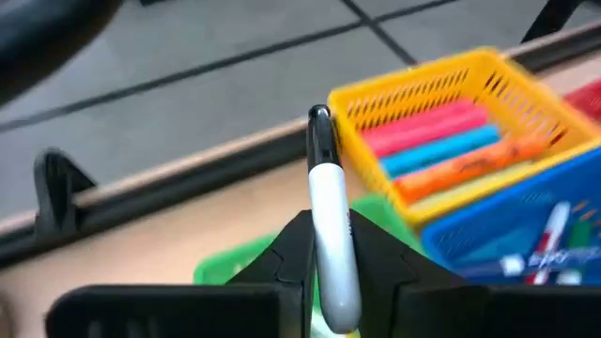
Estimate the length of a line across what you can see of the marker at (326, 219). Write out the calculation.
Actual size ≈ 1.1 cm
Endpoints: (312, 221), (349, 217)
Size in pixels = √((349 - 312)² + (221 - 217)²) = 37 px
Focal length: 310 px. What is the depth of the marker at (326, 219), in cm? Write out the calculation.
Depth = focal length · actual size / size in pixels = 310 · 1.1 / 37 = 9.2 cm
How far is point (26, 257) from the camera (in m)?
0.211
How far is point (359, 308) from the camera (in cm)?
7.8
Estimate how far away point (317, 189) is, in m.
0.096
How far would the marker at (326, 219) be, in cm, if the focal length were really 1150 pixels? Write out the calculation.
Depth = focal length · actual size / size in pixels = 1150 · 1.1 / 37 = 34.2 cm
